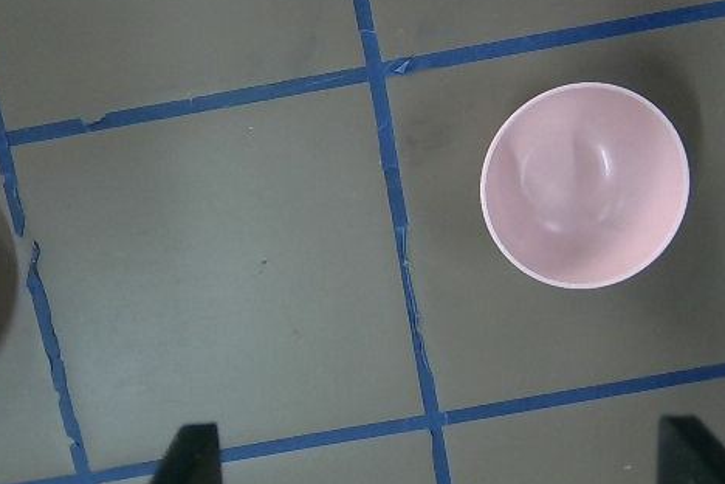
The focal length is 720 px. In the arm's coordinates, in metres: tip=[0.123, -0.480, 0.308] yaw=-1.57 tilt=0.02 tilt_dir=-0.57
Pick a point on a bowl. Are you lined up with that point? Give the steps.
Bowl: at (586, 182)
Going straight down, the gripper lands at: (398, 225)
Error right in the picture ≈ 0.121 m
Error up in the picture ≈ 0.026 m
Picture right, in the arm's axes = (cos(yaw), sin(yaw)) = (cos(-1.57), sin(-1.57)) = (0.001, -1.000)
Picture up, in the arm's axes = (-sin(yaw), cos(yaw)) = (1.000, 0.001)
Move = error right × picture right + error up × picture up = 0.121 × (0.001, -1.000) + 0.026 × (1.000, 0.001) = (0.026, -0.121) m
Target = tip + move = (0.123, -0.480) + (0.026, -0.121) = (0.149, -0.601) m
Distance to move = √(0.026² + (-0.121)²) = 0.124 m
Lined up (within 0.02 m)? 0.124 ≥ 0.02, so no
